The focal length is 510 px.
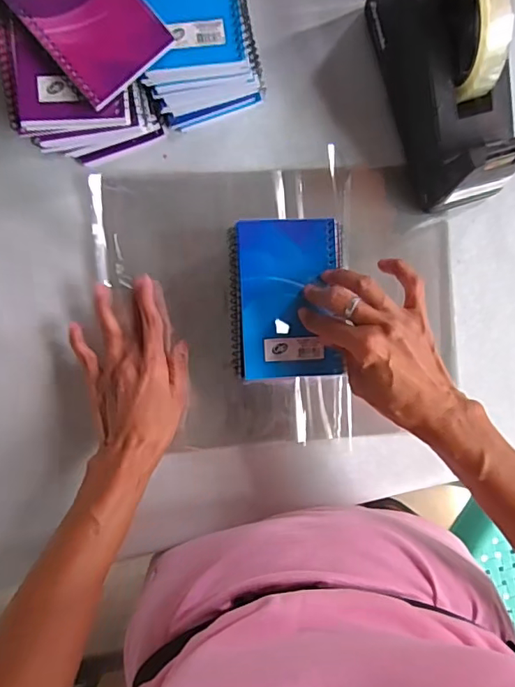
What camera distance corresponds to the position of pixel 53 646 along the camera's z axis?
0.32 meters

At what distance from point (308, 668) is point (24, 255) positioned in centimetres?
44.4

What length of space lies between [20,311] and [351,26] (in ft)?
1.36

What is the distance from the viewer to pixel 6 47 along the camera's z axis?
1.433ft

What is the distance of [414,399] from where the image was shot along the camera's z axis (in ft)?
1.18

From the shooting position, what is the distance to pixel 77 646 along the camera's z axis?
33.1 centimetres

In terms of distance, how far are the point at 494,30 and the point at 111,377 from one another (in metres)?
0.39

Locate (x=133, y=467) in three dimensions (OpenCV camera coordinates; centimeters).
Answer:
(-9.6, 9.9, 39.7)

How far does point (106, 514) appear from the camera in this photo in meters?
0.37

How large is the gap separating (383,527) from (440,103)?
0.34 metres

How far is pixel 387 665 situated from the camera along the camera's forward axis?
0.697ft

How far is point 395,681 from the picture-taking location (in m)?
0.20

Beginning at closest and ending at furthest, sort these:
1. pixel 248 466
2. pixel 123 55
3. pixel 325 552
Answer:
pixel 325 552
pixel 123 55
pixel 248 466

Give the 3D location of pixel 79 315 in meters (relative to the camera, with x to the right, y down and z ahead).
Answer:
(-0.163, -0.022, 0.486)

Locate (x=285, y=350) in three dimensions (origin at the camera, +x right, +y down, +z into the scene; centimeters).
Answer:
(2.4, 0.8, 42.9)

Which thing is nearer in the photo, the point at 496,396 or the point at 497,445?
the point at 497,445

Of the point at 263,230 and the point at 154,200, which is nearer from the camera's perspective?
the point at 263,230

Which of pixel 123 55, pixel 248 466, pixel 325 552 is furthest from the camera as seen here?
pixel 248 466

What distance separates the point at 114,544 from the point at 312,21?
50.3cm

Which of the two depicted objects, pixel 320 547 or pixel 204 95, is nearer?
pixel 320 547

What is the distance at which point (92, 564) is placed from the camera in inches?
13.92

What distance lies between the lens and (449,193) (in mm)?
458

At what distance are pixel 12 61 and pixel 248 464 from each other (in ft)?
1.25
